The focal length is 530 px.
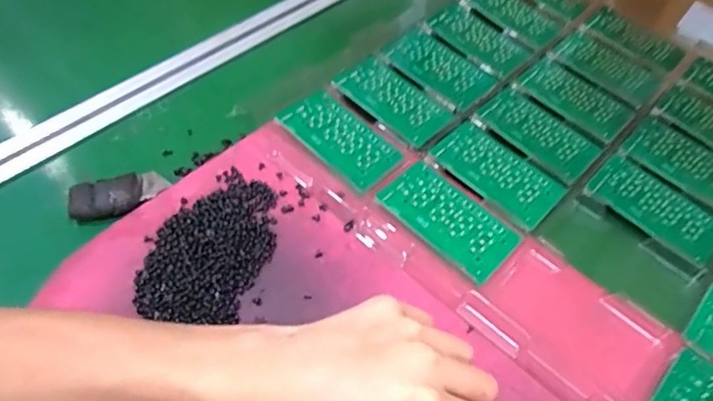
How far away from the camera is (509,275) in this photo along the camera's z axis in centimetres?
39.5

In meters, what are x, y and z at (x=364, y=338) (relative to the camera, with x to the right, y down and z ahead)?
(0.004, 0.073, 0.280)

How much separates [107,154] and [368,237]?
0.784 feet

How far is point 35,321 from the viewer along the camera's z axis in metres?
0.302

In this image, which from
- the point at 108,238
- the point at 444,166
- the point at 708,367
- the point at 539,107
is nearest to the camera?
the point at 708,367

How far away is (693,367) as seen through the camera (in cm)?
35.1

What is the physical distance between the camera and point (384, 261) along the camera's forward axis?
39.8cm

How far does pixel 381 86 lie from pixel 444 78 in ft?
0.219

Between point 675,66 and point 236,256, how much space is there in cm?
49.7

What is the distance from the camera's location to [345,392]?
10.25 inches

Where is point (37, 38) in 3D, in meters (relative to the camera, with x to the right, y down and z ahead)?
(-0.595, -0.303, 0.990)

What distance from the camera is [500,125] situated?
48.3 cm

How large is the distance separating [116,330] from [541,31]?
1.655ft

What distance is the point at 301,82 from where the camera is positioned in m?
0.491

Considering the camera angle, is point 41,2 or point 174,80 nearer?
point 174,80

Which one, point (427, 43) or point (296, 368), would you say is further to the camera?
point (427, 43)

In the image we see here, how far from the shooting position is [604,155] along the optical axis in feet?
1.559

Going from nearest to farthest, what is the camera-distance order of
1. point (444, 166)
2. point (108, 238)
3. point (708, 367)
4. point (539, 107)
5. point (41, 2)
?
point (708, 367) → point (108, 238) → point (444, 166) → point (539, 107) → point (41, 2)

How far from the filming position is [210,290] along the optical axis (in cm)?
37.1

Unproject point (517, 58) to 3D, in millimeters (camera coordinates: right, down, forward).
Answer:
(166, -146, 546)

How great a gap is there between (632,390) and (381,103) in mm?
300

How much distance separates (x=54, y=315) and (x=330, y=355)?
0.542 feet
